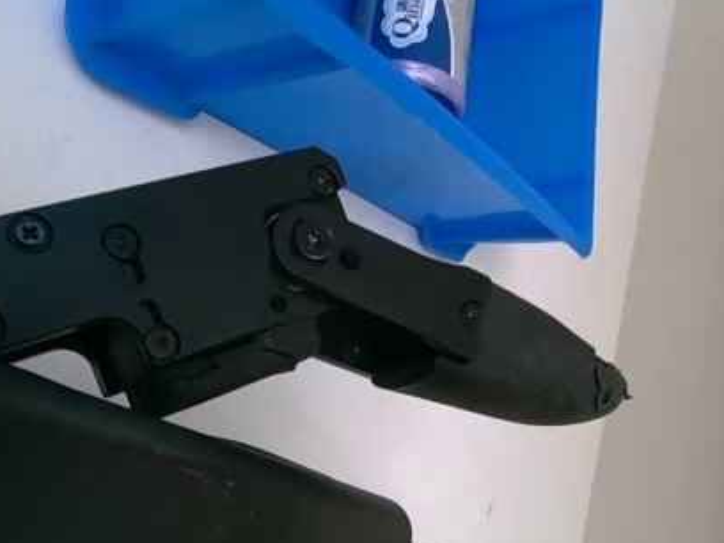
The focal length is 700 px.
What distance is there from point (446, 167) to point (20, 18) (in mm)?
130

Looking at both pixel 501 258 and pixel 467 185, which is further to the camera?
pixel 501 258

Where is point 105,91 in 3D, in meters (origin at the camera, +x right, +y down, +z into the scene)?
(-0.068, -0.048, 0.190)

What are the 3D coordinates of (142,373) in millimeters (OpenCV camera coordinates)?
(-24, 11, 76)

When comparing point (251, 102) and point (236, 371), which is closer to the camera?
point (236, 371)

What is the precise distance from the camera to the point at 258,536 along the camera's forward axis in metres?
0.070

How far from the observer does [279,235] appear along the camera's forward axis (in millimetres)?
83

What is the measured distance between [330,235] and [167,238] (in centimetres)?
2.0

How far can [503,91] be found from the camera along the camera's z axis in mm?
344

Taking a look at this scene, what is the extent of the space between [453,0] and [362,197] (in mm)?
79

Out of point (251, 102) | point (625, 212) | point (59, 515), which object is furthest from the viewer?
point (625, 212)

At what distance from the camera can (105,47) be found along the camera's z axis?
184 millimetres

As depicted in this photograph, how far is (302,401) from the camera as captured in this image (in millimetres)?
246

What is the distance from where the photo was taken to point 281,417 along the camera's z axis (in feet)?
0.774

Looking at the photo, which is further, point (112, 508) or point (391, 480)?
point (391, 480)

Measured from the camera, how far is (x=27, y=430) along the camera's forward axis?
0.056 meters

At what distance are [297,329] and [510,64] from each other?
29.4 cm

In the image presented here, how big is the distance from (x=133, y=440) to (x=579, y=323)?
0.457m

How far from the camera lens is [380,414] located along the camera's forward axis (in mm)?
285

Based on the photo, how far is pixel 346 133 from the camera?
0.218m

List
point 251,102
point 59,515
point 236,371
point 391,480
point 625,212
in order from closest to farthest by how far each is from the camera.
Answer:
1. point 59,515
2. point 236,371
3. point 251,102
4. point 391,480
5. point 625,212

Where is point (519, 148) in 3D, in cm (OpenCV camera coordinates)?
(7.3, -5.7, 33.0)

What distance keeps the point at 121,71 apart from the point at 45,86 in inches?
0.83
